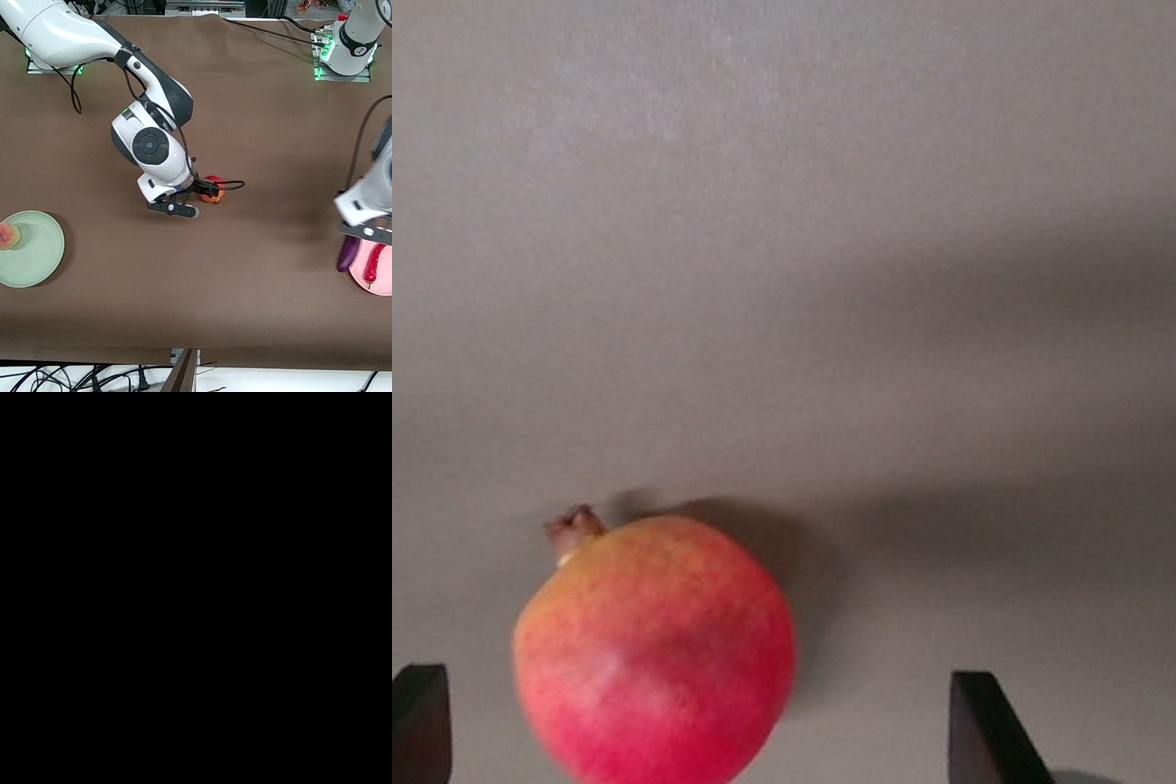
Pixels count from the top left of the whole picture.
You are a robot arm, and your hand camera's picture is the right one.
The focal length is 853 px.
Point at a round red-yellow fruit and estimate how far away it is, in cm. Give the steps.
Position in the image: (654, 659)
Edge pixels: (520, 616), (784, 707)
Apparent size = sqrt((784 - 520)^2 + (707 - 616)^2) = 279 px
Real size: about 7.6 cm
Distance = focal length * real size / apparent size = 853 * 7.6 / 279 = 23.2 cm
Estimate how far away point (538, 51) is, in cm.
24.6
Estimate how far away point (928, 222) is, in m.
0.237
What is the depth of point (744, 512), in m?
0.268
